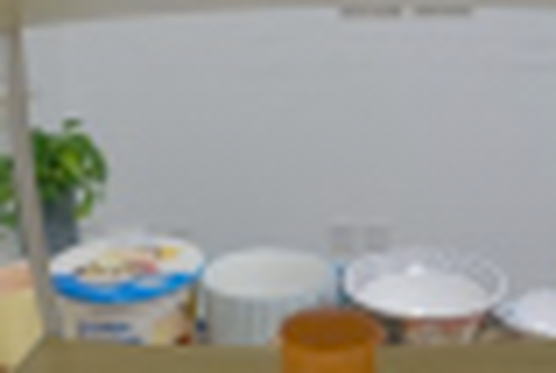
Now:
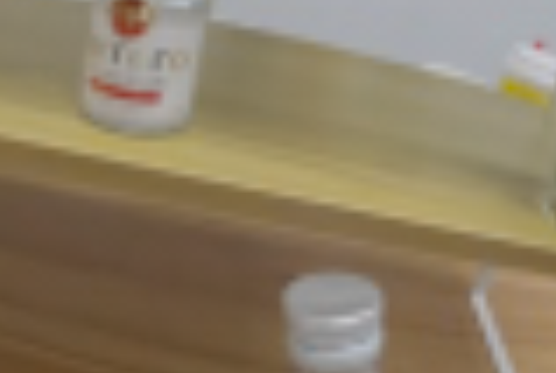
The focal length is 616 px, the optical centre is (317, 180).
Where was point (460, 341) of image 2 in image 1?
out of view
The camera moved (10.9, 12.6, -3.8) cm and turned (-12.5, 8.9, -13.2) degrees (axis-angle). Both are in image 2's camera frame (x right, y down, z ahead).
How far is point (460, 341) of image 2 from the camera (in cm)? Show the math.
In image 1: out of view, so can't triangulate
Depth: about 40.2 cm
